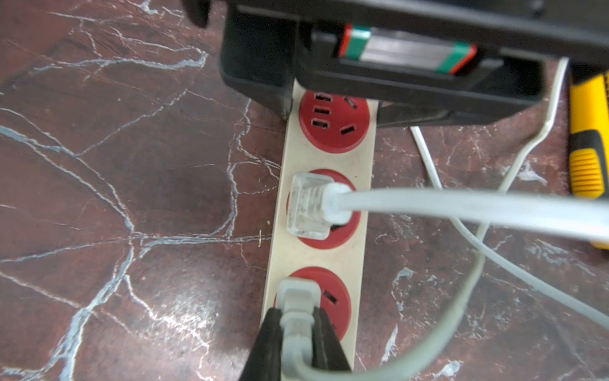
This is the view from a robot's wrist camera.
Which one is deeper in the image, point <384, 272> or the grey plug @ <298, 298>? point <384, 272>
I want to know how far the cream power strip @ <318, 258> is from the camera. about 10.9 cm
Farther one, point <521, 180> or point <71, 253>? point <521, 180>
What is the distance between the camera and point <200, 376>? about 12.2 cm
